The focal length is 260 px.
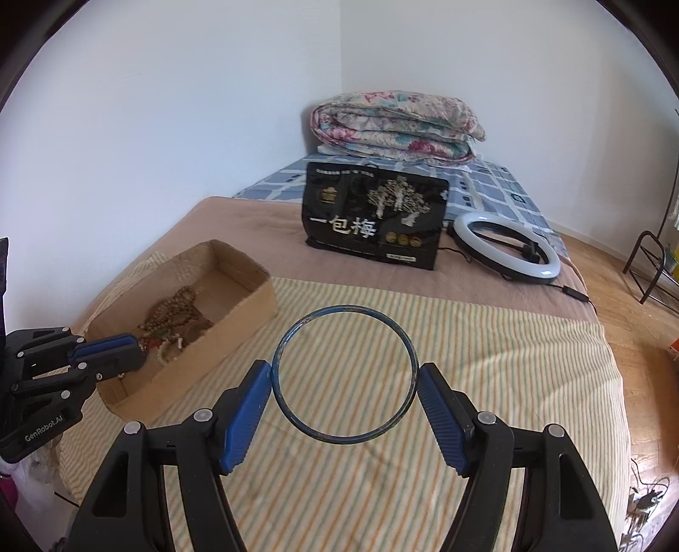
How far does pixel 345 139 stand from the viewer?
0.986 m

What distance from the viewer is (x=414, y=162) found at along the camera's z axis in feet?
3.215

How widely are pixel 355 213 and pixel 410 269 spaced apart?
0.416ft

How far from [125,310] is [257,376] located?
340 millimetres

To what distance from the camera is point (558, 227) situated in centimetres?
125.4

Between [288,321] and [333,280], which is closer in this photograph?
[288,321]

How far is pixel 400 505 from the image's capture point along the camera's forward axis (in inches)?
6.73

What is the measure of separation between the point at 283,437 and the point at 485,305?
12.83 inches

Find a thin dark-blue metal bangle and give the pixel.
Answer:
[345, 375]

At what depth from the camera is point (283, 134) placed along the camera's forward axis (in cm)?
89.1

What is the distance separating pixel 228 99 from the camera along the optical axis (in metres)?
0.569

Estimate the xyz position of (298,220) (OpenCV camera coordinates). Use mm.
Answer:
(-94, -161, 543)

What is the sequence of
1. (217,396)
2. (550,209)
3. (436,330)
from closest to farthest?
1. (217,396)
2. (436,330)
3. (550,209)

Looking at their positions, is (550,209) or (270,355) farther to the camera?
(550,209)

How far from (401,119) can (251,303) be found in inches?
39.53

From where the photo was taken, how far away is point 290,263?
42.8 cm

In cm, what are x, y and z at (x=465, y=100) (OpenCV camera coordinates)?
(68.7, -107.9, 103.1)

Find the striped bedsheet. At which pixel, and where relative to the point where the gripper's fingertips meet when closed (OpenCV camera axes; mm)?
(467, 361), offset (147, 43, 148)

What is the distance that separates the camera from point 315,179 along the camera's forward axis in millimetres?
404
